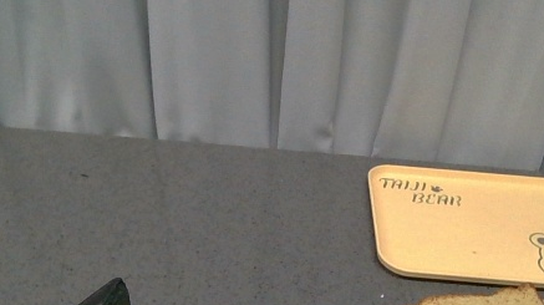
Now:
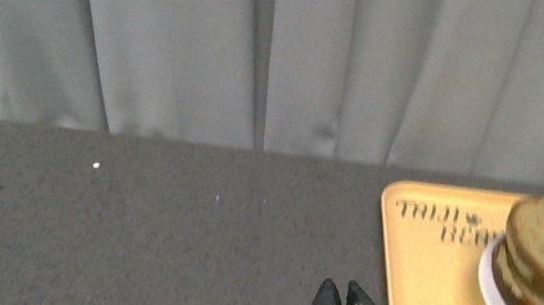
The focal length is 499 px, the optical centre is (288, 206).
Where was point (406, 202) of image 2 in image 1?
[386, 179]
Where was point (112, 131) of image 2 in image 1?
[161, 138]
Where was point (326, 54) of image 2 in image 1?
[323, 72]
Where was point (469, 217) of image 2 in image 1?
[434, 187]
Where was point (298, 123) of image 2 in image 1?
[303, 126]
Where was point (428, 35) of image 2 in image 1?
[395, 56]
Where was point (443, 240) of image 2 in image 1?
[414, 202]
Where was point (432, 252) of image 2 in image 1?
[406, 208]
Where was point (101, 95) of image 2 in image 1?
[153, 111]
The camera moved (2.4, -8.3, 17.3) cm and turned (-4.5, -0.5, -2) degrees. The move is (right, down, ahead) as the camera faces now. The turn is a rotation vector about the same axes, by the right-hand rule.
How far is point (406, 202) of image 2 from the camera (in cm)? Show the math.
In image 1: (386, 179)
Lens distortion: small
With the camera's turn undone = (386, 179) rotated by (4.5, 0.5, 2) degrees = (393, 143)
Shift in y = 143 − 202 = -59 px
Pixels from centre = 143 − 206 = -63 px
Depth = (focal length × move down − pixels from centre × move ahead) / shift = (499 × (-8.3) − (-63) × 17.3) / (-59) = (-4141.7 − (-1089.9)) / (-59) = -3051.8 / (-59) = 51.7 cm
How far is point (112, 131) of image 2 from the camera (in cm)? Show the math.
In image 1: (161, 138)
Lens distortion: small
With the camera's turn undone = (161, 138) rotated by (4.5, 0.5, 2) degrees = (167, 93)
Shift in x = 167 − 112 = 55 px
Pixels from centre = 167 − 288 = -121 px
Depth = (focal length × move right − pixels from centre × move ahead) / shift = (499 × 2.4 − (-121) × 17.3) / 55 = (1197.6 − (-2093.3)) / 55 = 3290.9 / 55 = 59.8 cm
